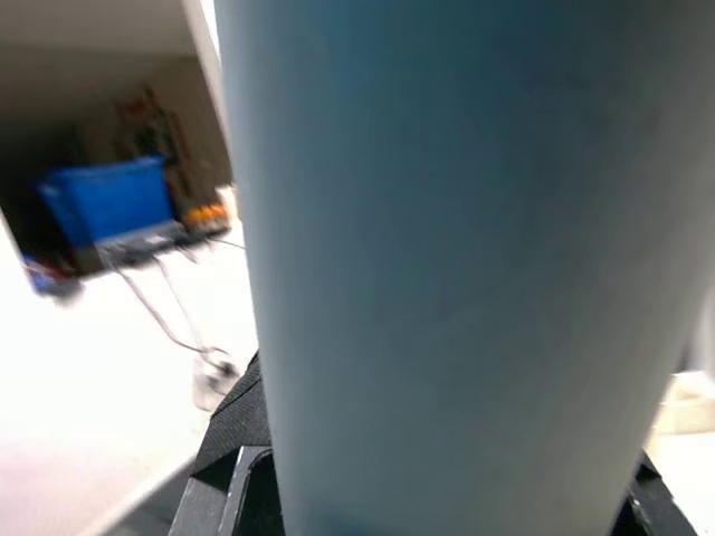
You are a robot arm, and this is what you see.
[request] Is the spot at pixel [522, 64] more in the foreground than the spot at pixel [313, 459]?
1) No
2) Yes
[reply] 2
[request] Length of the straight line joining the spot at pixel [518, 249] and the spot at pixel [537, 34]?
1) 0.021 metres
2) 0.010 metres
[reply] 1
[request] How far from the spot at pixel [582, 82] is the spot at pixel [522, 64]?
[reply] 0.007 metres.
